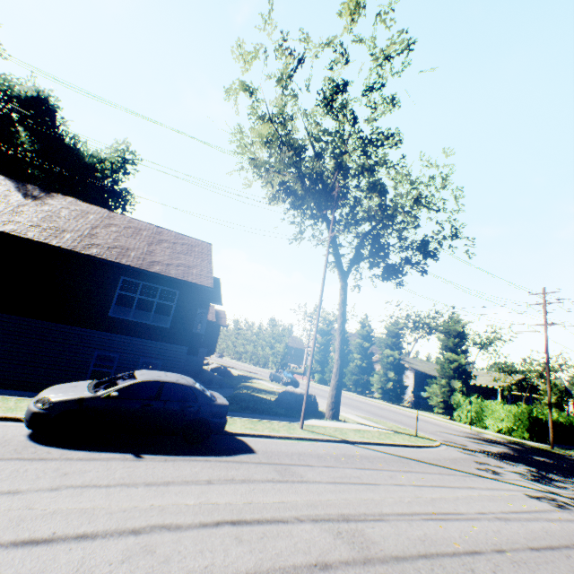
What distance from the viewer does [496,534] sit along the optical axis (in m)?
5.96

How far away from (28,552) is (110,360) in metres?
37.0

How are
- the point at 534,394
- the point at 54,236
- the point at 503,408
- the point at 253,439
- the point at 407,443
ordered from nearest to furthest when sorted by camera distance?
the point at 253,439 < the point at 407,443 < the point at 54,236 < the point at 503,408 < the point at 534,394

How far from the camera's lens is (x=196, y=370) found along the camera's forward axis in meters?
34.3

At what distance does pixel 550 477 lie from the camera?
11.9 meters

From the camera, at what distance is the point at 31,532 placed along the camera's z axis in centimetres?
369

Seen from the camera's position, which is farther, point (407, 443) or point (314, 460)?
point (407, 443)

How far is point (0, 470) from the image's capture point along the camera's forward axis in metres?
4.97

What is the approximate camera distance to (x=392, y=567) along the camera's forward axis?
432 cm

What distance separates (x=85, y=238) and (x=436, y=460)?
19405mm

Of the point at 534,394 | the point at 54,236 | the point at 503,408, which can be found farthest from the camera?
the point at 534,394

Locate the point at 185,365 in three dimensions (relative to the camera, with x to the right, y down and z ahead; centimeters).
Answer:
(-1200, 925, 3384)

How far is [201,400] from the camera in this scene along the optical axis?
840cm

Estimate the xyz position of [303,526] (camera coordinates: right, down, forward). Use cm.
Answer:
(29, 415, 498)

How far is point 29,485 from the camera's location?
15.4 ft

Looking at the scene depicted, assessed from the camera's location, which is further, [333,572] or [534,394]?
[534,394]

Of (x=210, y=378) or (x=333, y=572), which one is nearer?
(x=333, y=572)

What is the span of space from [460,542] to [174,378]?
752cm

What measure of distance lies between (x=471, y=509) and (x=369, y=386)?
34.8 metres

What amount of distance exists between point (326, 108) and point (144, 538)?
18.6 metres

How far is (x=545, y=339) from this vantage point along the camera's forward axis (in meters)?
22.2

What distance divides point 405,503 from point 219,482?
4.35 meters

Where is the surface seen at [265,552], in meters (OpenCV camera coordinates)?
(-0.31, 3.81, 4.11)
